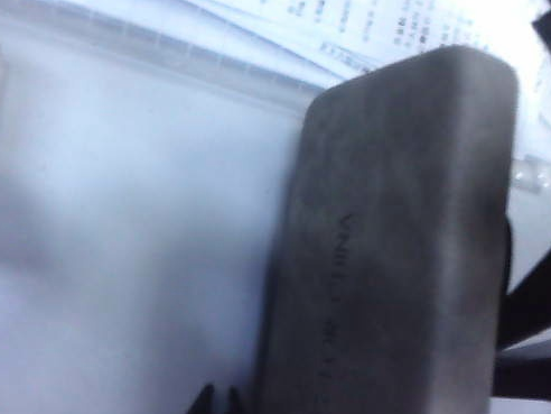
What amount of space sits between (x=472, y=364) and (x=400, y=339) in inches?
0.56

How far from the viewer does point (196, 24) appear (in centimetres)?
16.3

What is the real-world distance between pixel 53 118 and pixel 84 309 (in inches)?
2.26

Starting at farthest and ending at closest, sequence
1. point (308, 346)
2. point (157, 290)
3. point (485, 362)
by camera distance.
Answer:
1. point (157, 290)
2. point (308, 346)
3. point (485, 362)

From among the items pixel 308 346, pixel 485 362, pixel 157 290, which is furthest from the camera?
pixel 157 290

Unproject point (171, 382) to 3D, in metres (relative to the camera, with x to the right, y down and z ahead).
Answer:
(-0.032, 0.054, 0.161)

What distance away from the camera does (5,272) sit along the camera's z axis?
144mm

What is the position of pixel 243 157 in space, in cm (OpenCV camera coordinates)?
(-1.1, -1.7, 17.3)

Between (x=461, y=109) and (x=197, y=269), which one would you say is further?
(x=197, y=269)

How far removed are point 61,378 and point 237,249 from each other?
0.064 metres

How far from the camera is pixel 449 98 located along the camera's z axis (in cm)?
10.8

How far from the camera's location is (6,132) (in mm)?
145

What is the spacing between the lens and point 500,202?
107 mm

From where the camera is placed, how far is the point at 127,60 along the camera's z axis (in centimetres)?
15.9

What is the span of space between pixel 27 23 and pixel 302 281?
11.0 cm

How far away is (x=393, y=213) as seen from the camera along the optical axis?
0.116m

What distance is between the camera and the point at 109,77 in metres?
0.157

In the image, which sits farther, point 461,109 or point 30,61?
point 30,61

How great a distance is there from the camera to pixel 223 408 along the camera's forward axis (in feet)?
0.280

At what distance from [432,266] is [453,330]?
0.013 metres

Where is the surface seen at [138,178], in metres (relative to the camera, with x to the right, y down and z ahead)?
(-0.043, -0.009, 0.159)
